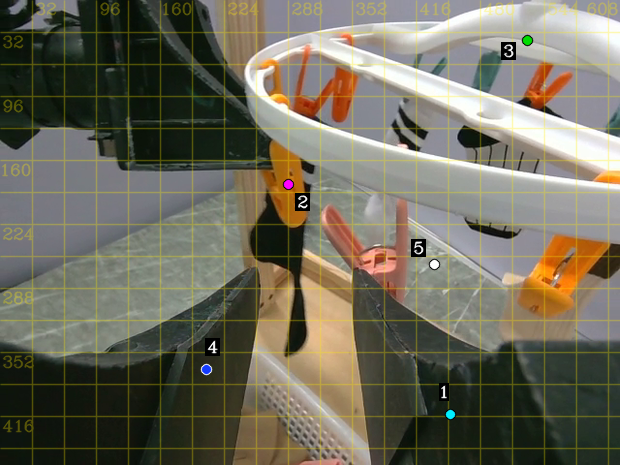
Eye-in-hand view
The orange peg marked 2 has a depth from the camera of 0.214m.
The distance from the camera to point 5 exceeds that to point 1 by 0.686m.
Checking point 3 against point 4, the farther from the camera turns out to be point 3.
